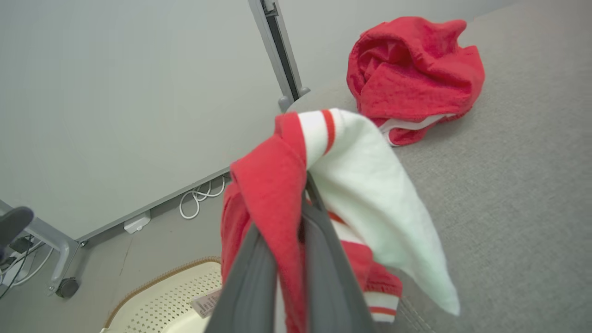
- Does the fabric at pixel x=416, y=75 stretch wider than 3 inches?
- Yes
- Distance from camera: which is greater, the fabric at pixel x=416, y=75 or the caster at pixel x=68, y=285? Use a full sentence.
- Of the fabric at pixel x=416, y=75 and the caster at pixel x=68, y=285, the one with the larger depth is the caster.
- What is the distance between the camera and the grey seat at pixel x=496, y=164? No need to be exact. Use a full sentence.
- The grey seat at pixel x=496, y=164 sits 8 inches from the camera.
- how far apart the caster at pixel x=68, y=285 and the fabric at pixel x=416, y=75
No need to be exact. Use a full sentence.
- The distance of the caster at pixel x=68, y=285 from the fabric at pixel x=416, y=75 is about 45 inches.
